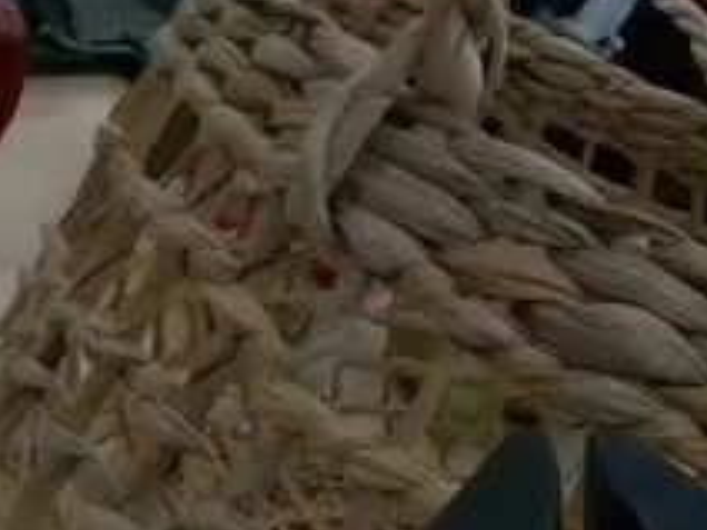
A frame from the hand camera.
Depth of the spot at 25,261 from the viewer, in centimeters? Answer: 47.3 centimeters
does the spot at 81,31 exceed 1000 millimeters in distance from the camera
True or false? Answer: false
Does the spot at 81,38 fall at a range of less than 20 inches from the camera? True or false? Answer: false
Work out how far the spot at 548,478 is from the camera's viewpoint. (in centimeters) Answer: 9.1 centimeters
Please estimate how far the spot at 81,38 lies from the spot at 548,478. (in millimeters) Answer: 718 millimeters
